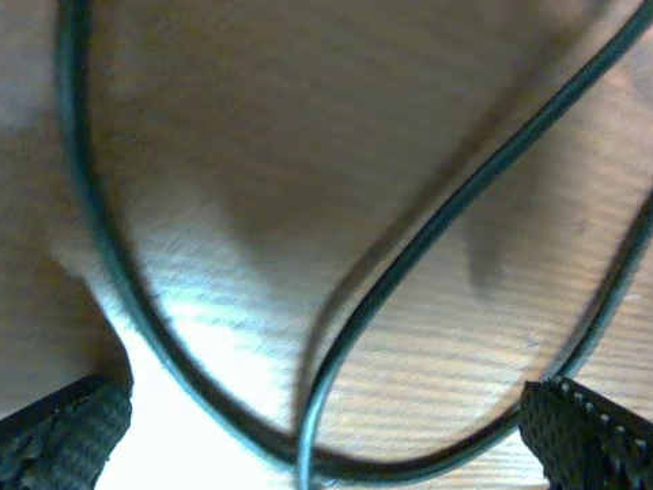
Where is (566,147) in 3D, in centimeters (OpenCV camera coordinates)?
(6.3, -2.5, 11.5)

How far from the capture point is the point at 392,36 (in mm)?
91

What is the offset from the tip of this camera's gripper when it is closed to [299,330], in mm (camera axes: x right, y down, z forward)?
(-5, -13, 12)

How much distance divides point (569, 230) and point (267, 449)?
10.3 centimetres

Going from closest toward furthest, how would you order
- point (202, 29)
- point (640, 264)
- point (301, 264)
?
point (202, 29) → point (301, 264) → point (640, 264)

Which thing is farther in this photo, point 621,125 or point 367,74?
point 621,125

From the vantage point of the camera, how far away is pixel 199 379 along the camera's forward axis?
4.03 inches

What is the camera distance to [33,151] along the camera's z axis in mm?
77

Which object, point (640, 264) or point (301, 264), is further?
point (640, 264)

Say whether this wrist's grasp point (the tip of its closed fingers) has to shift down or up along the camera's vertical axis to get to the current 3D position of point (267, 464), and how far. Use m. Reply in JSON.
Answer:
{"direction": "down", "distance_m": 0.025}

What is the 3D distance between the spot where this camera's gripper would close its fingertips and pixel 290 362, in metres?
0.016

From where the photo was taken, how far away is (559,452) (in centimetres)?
8.9

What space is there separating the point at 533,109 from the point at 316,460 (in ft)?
0.356

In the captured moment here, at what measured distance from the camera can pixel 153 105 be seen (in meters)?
0.081

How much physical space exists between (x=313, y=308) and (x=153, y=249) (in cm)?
3.9

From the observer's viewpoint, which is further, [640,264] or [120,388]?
[640,264]

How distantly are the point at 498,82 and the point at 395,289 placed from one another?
5.5cm

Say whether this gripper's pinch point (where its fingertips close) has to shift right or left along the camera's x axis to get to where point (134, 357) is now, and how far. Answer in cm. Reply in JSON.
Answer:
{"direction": "left", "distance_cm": 4.0}

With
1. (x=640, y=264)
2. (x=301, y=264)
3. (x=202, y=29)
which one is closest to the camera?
(x=202, y=29)

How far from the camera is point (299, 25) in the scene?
0.085m

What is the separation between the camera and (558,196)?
4.71 inches

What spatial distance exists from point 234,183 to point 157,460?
0.231ft

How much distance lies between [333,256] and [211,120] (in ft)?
0.132

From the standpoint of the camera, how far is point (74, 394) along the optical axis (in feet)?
0.276

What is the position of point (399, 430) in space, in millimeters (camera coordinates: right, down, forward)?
(21, 54, 129)

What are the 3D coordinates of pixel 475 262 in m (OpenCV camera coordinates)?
(0.040, 0.005, 0.118)

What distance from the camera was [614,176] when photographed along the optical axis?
12.4 centimetres
